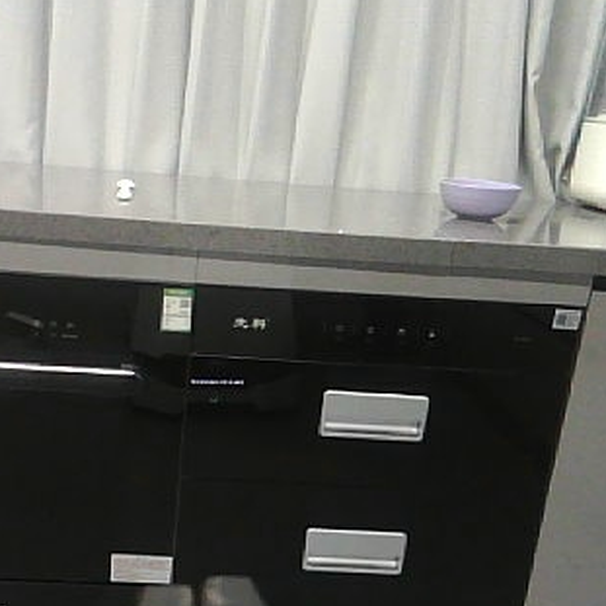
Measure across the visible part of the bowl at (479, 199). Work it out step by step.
True size ≈ 11.3 cm
Edges: (442, 196), (514, 202)
Size in the image = sqrt((514 - 442)^2 + (202 - 196)^2) = 72 px
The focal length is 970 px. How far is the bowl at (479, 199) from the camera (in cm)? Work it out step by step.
Depth = focal length * true size / size in the image = 970 * 11.3 / 72 = 152.2 cm
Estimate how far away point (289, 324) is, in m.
1.443
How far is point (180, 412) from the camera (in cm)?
148.2
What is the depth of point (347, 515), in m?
1.556
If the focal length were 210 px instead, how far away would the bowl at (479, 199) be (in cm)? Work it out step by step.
Depth = focal length * true size / size in the image = 210 * 11.3 / 72 = 33.0 cm
